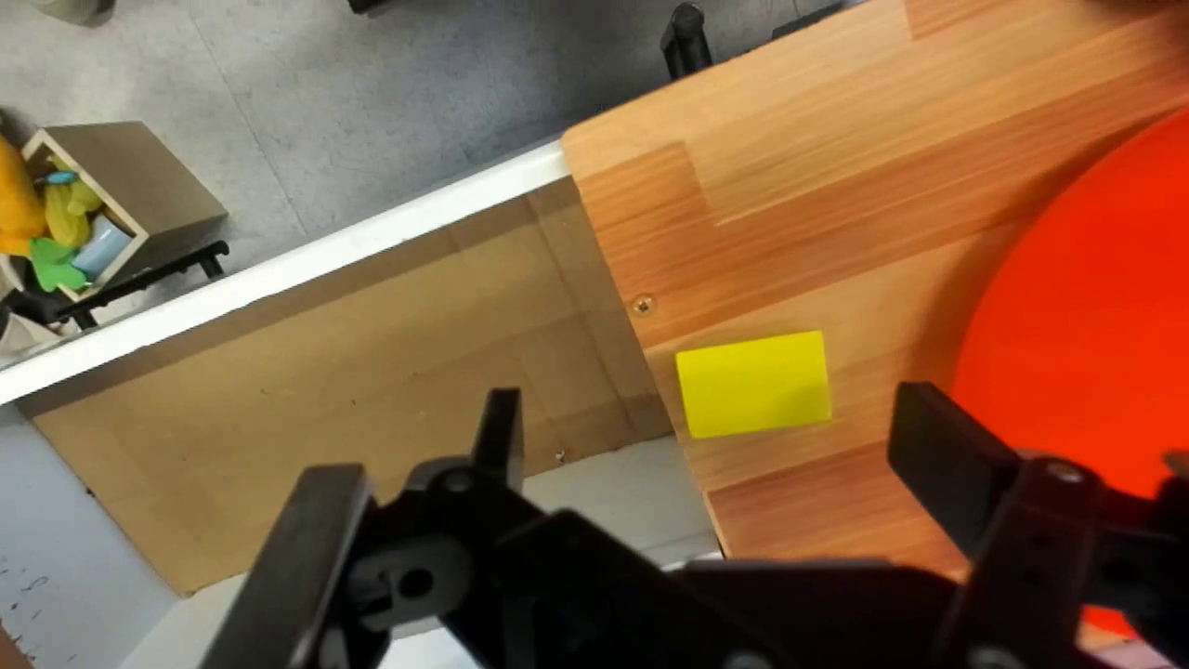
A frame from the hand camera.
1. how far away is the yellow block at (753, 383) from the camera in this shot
Around 225 mm.
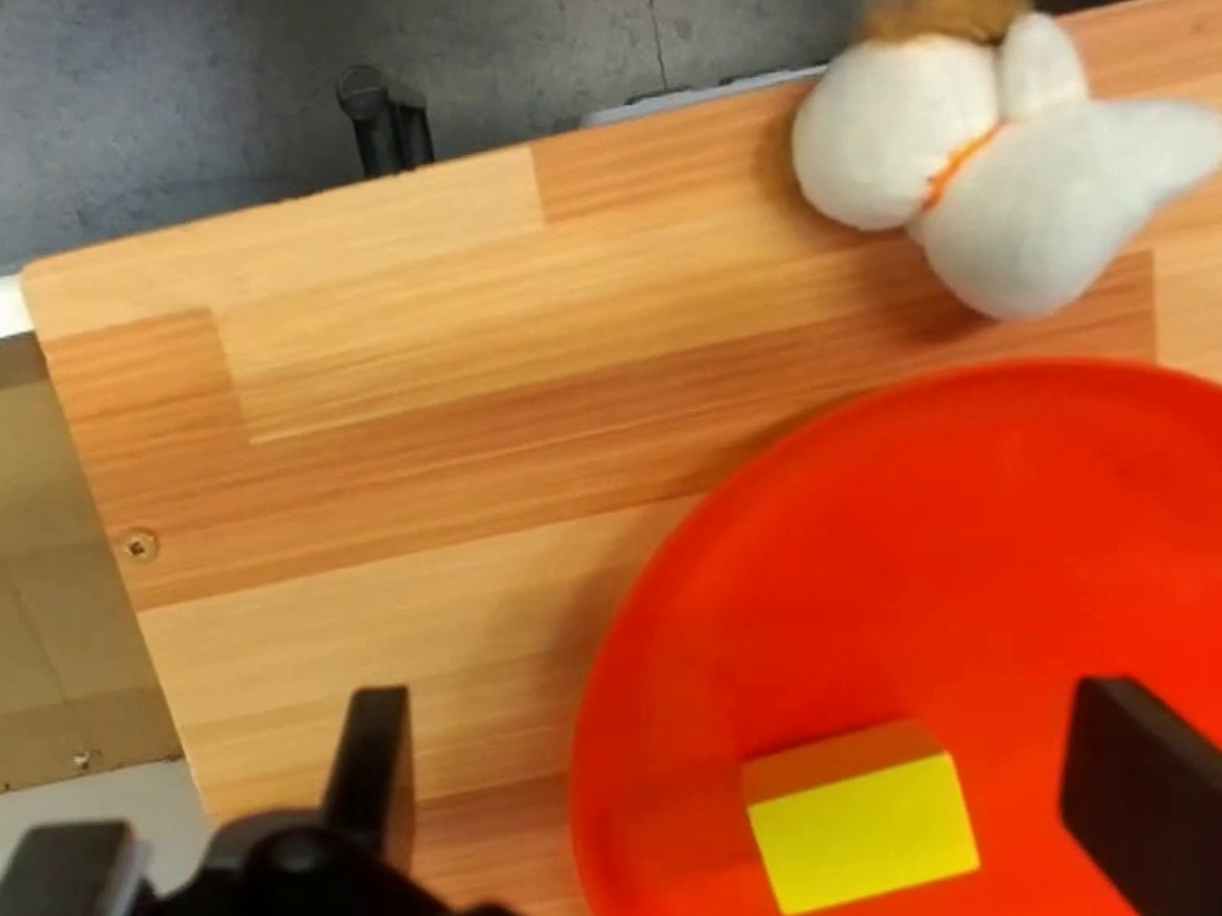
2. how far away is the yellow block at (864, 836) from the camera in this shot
Around 245 mm.
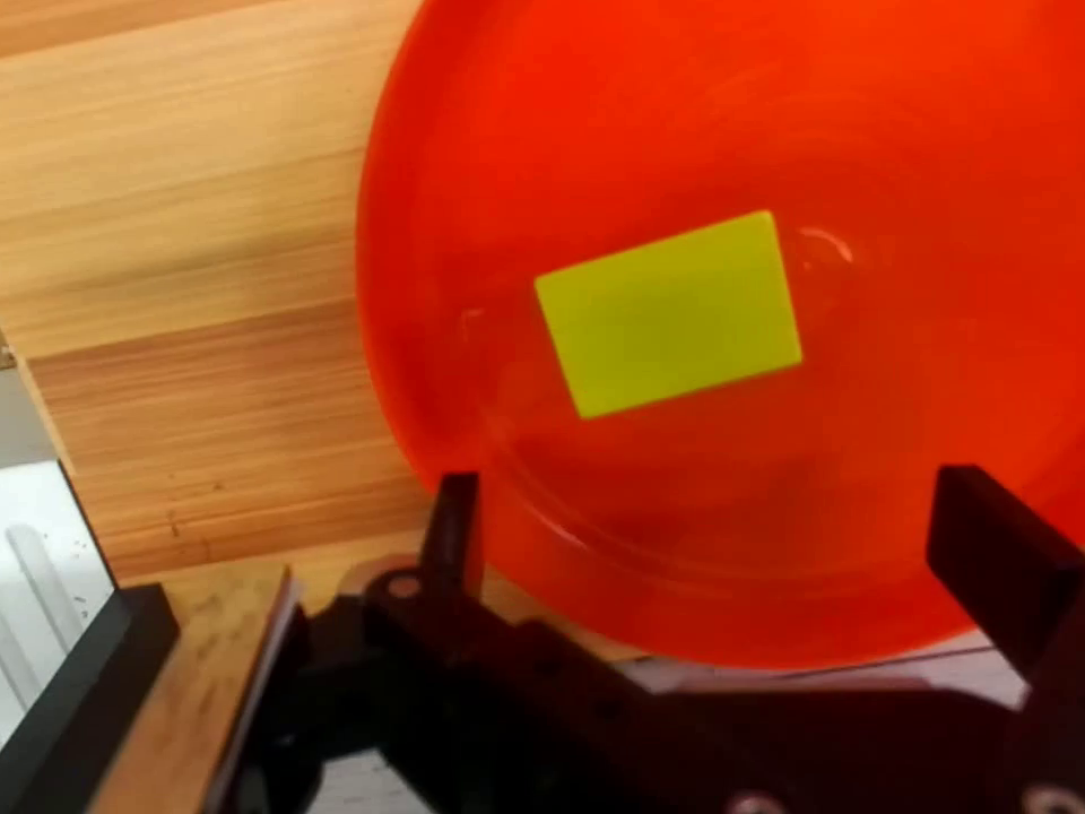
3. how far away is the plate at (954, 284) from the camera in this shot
Around 183 mm.
